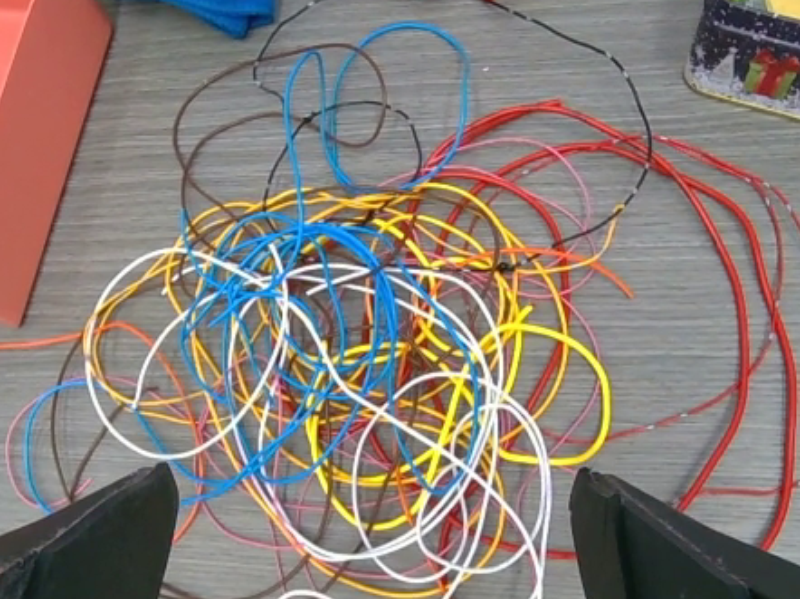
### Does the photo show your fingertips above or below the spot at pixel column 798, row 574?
Above.

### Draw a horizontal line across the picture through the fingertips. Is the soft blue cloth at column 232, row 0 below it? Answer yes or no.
No.

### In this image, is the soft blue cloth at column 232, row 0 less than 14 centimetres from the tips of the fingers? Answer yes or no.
No.

